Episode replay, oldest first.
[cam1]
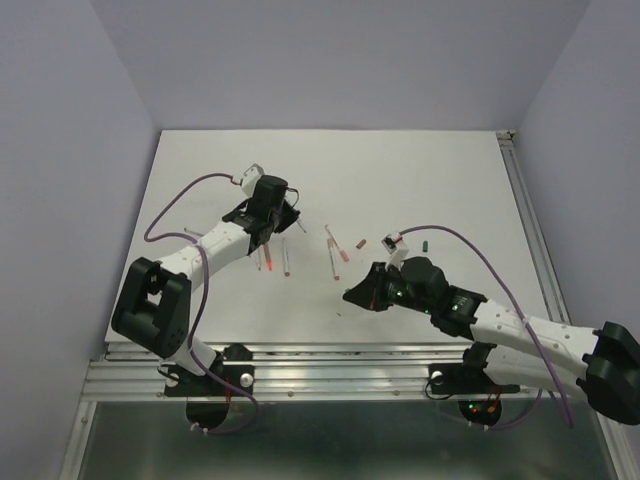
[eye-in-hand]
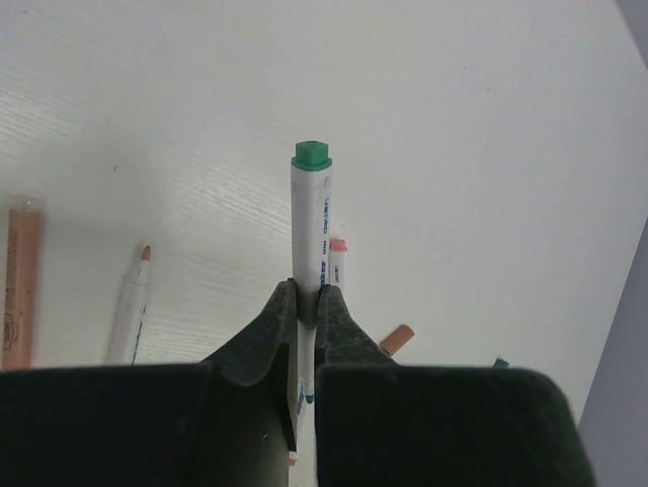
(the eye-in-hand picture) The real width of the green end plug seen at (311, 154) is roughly 0.4 in.
